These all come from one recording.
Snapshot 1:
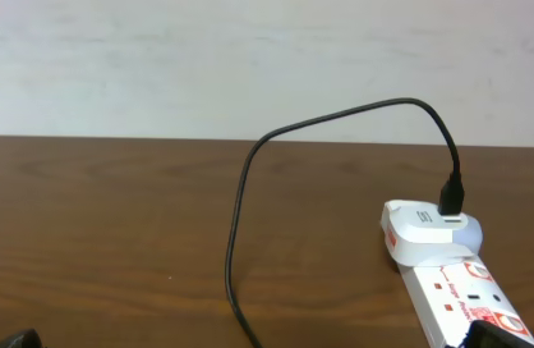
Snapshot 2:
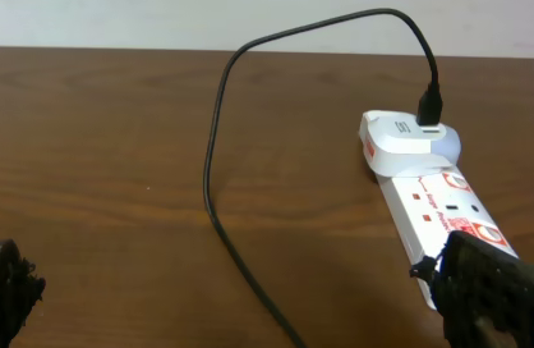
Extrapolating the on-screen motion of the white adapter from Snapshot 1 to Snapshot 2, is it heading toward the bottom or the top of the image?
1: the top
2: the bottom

1

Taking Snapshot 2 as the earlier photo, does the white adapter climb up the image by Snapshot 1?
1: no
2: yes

1

